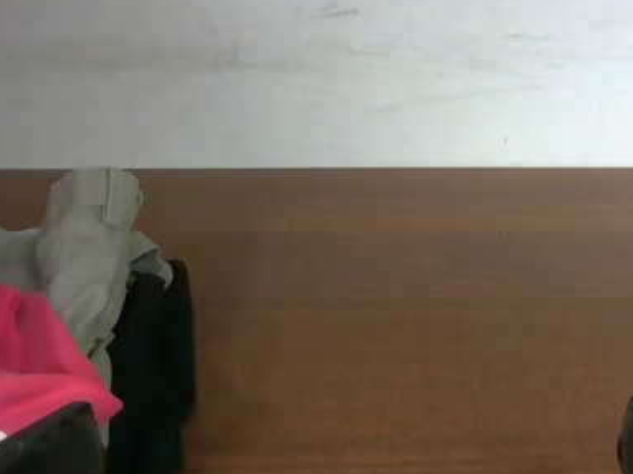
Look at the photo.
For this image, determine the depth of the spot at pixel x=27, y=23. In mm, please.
I'd say 596 mm.
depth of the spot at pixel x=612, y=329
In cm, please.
Roughly 35.6 cm.
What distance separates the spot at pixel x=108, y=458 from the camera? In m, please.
Close to 0.278 m.
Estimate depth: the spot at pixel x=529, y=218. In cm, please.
Roughly 50.0 cm from the viewpoint.
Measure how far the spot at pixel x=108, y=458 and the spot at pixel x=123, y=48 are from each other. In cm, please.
About 45.8 cm.
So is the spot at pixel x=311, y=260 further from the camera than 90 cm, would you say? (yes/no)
no
